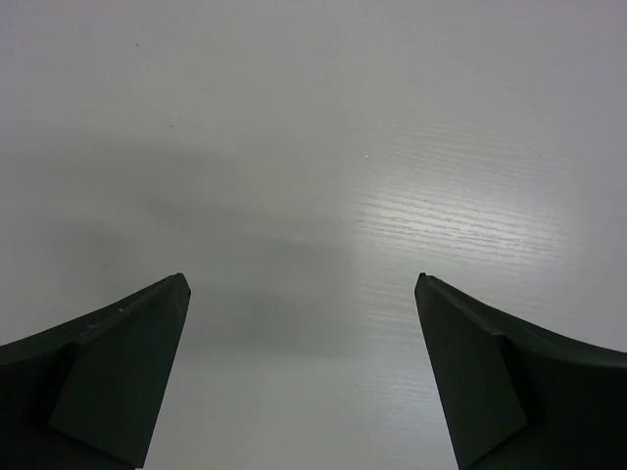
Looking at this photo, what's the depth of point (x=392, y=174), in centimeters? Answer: 23.1 centimeters
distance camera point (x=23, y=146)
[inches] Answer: 8.7 inches
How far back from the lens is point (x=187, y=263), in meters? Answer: 0.230 meters
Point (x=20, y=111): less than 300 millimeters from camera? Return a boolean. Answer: true
